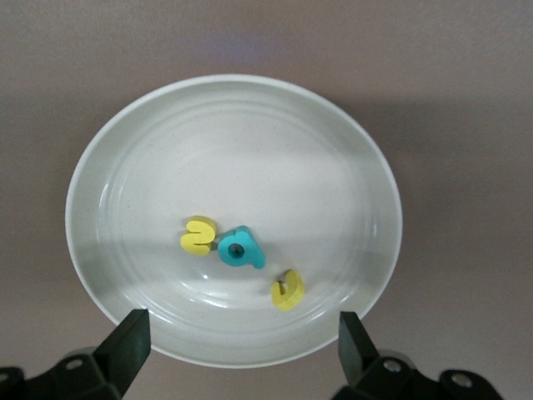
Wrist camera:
Tell me how to nudge the arm so it's aiming right at the beige plate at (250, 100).
(1) 0.1 cm to the right / 11.2 cm down
(2) 0.1 cm to the right / 11.2 cm up
Answer: (2) 0.1 cm to the right / 11.2 cm up
distance from camera to the beige plate?
(1) 17.3 cm
(2) 34.2 cm
(3) 12.3 cm
(4) 24.3 cm
Answer: (1) 17.3 cm
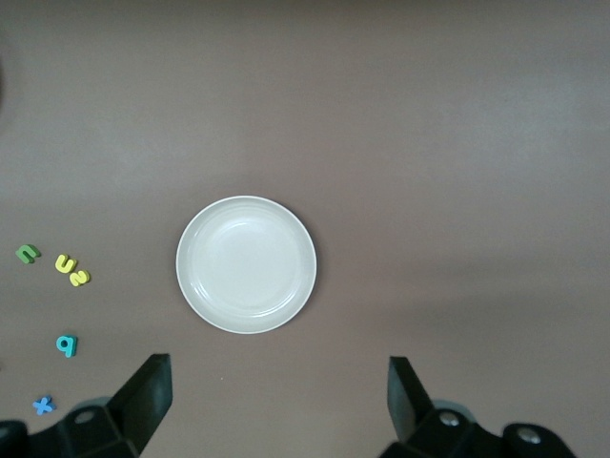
distance from camera to the beige plate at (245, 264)?
(1) 117.2 cm
(2) 253.6 cm
(3) 25.0 cm
(4) 54.1 cm
Answer: (4) 54.1 cm
